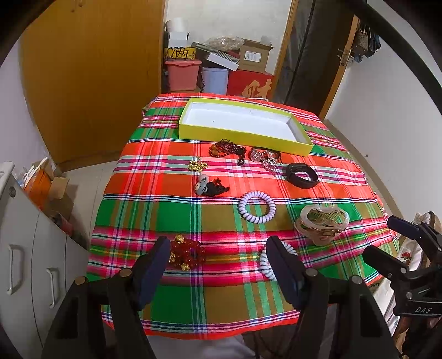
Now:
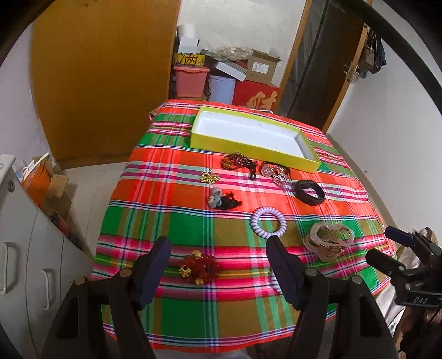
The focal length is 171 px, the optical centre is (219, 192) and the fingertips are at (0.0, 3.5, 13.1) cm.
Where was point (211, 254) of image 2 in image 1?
[197, 240]
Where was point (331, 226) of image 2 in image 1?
[324, 209]
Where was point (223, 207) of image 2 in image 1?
[209, 193]
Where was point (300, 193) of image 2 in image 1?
[291, 177]
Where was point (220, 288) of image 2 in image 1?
[207, 273]
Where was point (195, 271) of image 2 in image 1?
[181, 256]
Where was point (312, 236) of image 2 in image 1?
[303, 219]
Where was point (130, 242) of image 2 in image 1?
[121, 232]
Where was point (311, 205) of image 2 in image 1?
[304, 189]
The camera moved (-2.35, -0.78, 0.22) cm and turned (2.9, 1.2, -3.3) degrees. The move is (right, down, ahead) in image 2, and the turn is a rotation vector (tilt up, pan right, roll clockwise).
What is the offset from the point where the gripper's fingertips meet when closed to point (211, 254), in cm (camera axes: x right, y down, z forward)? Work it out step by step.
Match in image 1: (197, 240)
Lens distortion: small
Corrected for the turn = (197, 240) rotated by (-2.9, -1.2, 3.3) degrees = (190, 248)
Shift in x = 190 - 211 = -21 px
Pixels from centre = 190 - 219 = -29 px
Depth = (focal length × move right - pixels from centre × move ahead) / shift = (171 × (-2.35) - (-29) × 0.22) / (-21) = (-401.85 - (-6.38)) / (-21) = -395.47 / (-21) = 18.8 cm
Right of the camera ≈ -1.0 cm
Down from the camera ≈ 7.2 cm
Offset = (right, down, depth) - fingertips = (-1.0, 7.2, 18.8) - (0.0, 3.5, 13.1) = (-1.0, 3.7, 5.7) cm
Between the fingers? no
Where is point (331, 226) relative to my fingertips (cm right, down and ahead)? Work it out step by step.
Match in image 1: (324, 209)
Lens distortion: too large to triangulate
Depth ≈ 21.1 cm
Right of the camera ≈ 16.7 cm
Down from the camera ≈ 5.1 cm
Offset = (right, down, depth) - fingertips = (16.7, 5.1, 21.1) - (0.0, 3.5, 13.1) = (16.7, 1.6, 8.0) cm
Between the fingers? no
